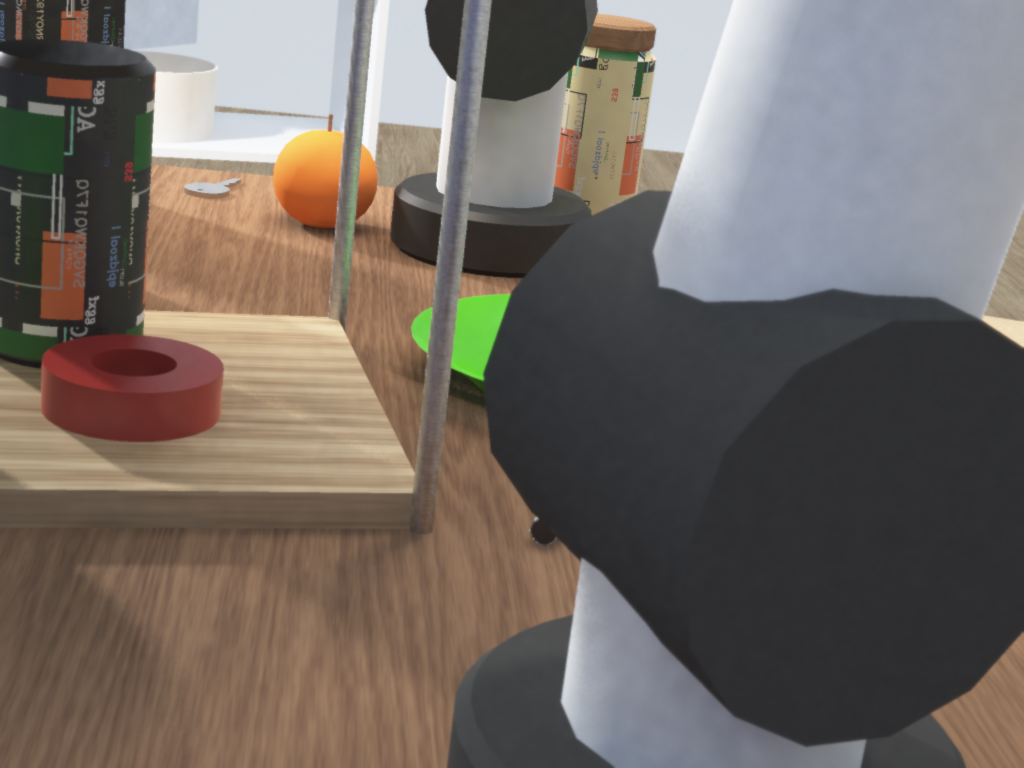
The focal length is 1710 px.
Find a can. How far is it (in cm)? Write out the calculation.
Pixel: (72, 193)
Edge pixels: (77, 337), (78, 41)
Size in pixels = sqrt((78 - 77)**2 + (337 - 41)**2) = 296 px
Physical size ~ 11.8 cm
Depth = focal length * physical size / size in pixels = 1710 * 11.8 / 296 = 68.2 cm
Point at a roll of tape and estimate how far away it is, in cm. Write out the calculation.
Pixel: (131, 401)
Edge pixels: (41, 388), (222, 388)
Size in pixels = 222 - 41 = 181 px
Physical size ~ 6.5 cm
Depth = focal length * physical size / size in pixels = 1710 * 6.5 / 181 = 61.4 cm
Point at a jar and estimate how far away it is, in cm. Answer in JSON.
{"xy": [607, 112], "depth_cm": 103.1}
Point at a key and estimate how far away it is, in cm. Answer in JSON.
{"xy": [211, 189], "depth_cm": 104.7}
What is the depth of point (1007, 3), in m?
0.347
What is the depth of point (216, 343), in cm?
73.5
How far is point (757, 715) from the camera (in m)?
0.364
